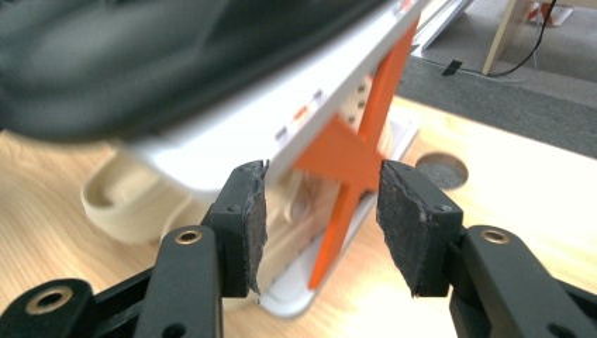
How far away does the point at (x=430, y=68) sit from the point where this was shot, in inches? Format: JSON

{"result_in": 58.6}

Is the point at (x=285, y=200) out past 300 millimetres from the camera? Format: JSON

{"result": false}

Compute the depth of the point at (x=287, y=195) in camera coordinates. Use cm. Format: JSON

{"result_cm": 21.4}

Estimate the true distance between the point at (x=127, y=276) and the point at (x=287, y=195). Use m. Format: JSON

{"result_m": 0.181}

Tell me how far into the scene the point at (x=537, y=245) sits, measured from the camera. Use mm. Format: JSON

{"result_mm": 245}

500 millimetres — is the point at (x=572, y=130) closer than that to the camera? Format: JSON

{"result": false}

